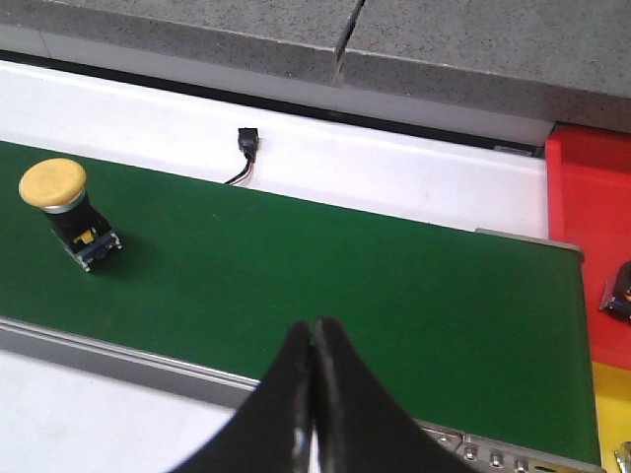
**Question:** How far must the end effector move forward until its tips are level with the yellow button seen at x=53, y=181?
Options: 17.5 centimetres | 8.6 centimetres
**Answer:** 17.5 centimetres

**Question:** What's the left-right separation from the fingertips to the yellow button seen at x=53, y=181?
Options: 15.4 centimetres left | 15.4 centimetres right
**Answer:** 15.4 centimetres left

